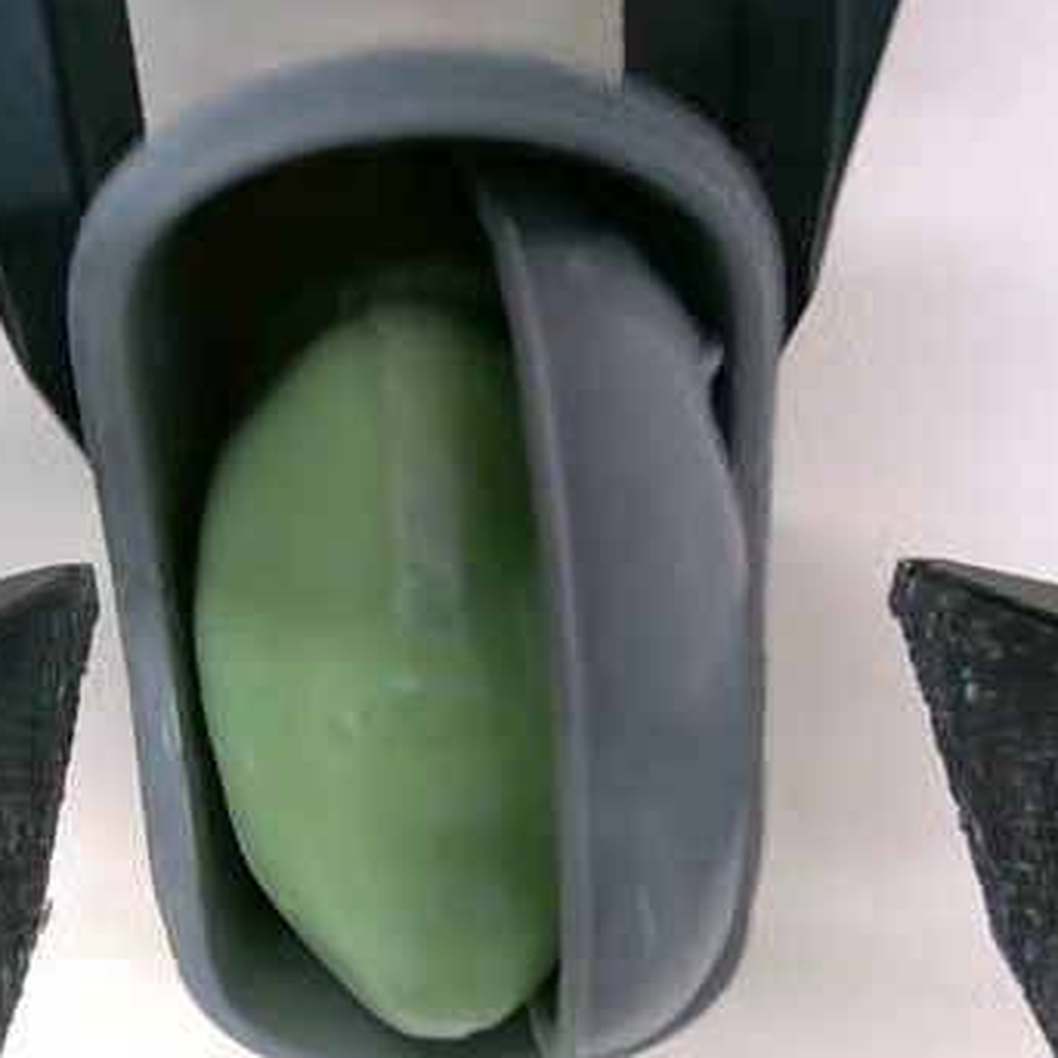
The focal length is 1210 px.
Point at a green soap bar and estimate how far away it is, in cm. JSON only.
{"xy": [378, 672], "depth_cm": 7.4}
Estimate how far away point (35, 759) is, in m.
0.088
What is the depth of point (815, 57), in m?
0.081
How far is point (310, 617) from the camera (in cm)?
7.7
